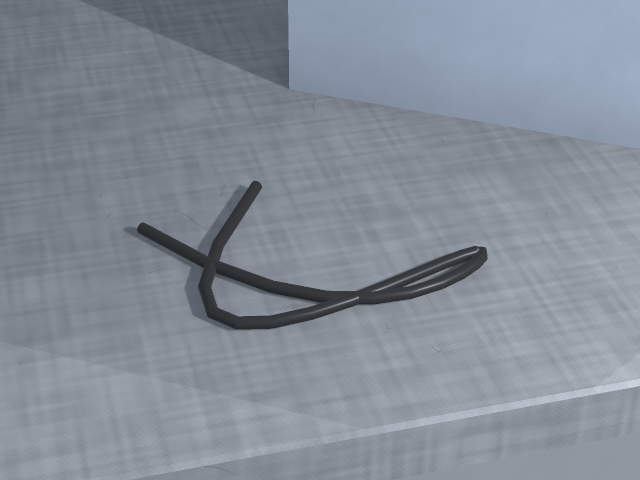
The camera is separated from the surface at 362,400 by 20.6 inches.
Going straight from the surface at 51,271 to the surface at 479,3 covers 9.9 inches.
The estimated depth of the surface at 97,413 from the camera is 20.4 inches.
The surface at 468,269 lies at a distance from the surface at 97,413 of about 6.9 inches.
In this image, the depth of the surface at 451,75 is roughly 27.4 inches.
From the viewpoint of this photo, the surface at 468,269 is 23.2 inches away.
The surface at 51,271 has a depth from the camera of 23.4 inches.
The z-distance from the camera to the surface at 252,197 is 25.1 inches.
